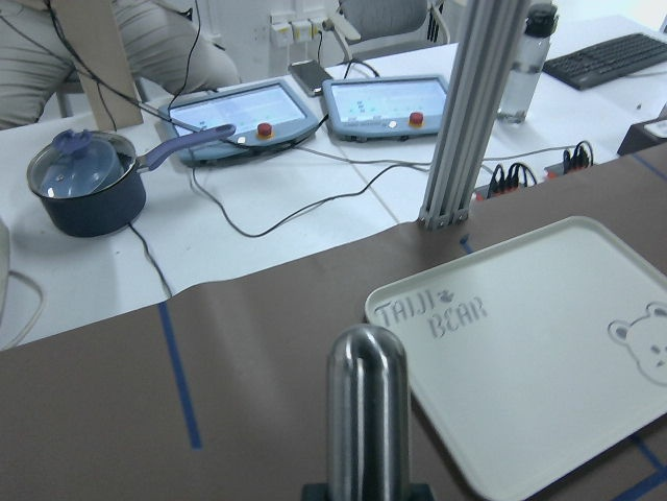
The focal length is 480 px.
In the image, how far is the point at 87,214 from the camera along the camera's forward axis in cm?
77.8

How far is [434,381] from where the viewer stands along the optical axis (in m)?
0.520

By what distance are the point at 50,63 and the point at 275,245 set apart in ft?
2.748

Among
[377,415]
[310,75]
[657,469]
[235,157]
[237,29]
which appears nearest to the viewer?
[377,415]

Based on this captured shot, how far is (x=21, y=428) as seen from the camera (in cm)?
47.0

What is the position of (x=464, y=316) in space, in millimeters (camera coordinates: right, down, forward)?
(157, 76, 584)

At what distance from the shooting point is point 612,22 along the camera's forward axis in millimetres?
1530

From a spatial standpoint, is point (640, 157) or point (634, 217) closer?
point (634, 217)

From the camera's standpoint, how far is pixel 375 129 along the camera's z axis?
101.8 cm

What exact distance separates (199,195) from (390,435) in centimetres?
83.8

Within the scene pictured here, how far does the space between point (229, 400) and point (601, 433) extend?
37.6 centimetres

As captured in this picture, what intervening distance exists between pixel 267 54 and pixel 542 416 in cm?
234.9

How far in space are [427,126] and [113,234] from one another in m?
0.654

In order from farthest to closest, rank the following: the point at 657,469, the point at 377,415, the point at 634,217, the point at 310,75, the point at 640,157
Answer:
the point at 310,75 → the point at 640,157 → the point at 634,217 → the point at 657,469 → the point at 377,415

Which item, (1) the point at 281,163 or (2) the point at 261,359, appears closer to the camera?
(2) the point at 261,359

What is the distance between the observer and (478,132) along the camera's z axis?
1.957ft

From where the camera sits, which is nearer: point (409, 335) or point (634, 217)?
point (409, 335)

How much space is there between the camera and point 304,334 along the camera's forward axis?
55.8 centimetres

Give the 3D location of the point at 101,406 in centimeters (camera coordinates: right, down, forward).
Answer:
(-23.5, 15.5, 49.0)

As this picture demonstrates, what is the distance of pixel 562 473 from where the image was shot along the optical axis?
17.62 inches

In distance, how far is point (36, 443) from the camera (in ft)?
1.514

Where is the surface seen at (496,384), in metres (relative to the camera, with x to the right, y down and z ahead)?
(0.174, 0.141, 0.519)

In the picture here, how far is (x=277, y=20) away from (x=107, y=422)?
2287 millimetres
